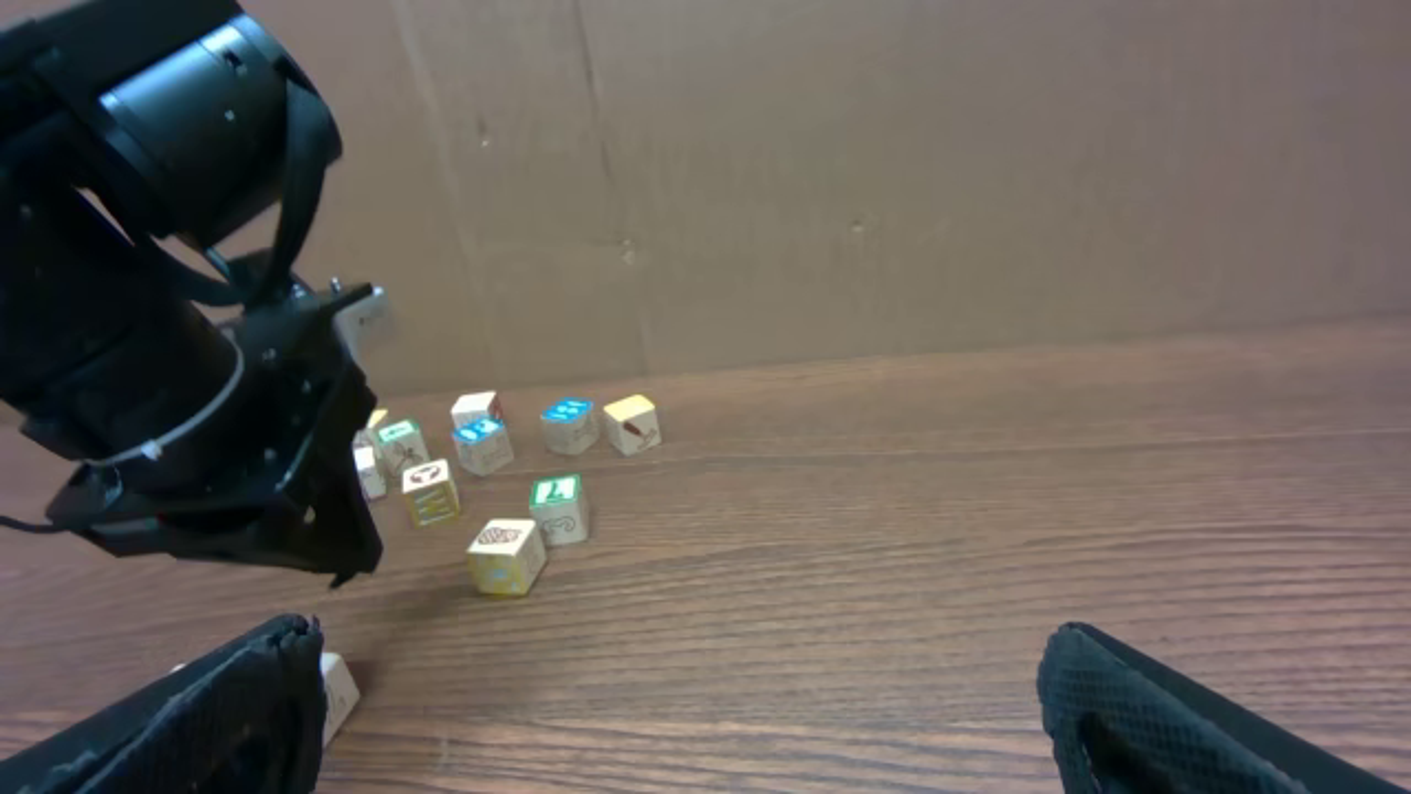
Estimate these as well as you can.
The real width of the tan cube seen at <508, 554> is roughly 4 centimeters.
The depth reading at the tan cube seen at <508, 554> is 39 centimeters.
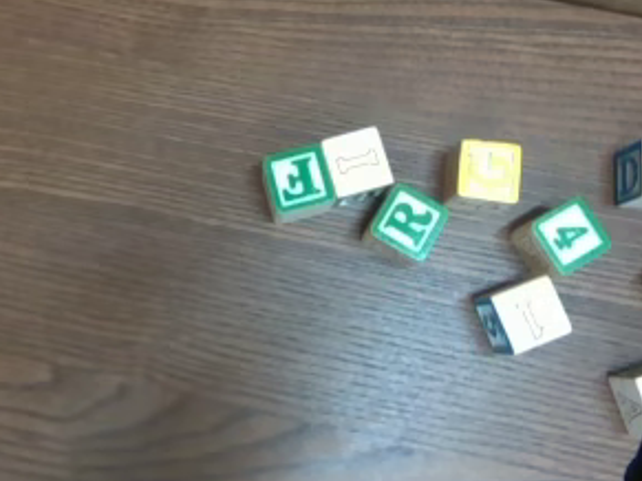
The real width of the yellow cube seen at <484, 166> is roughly 3 centimeters.
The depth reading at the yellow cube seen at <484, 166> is 36 centimeters.
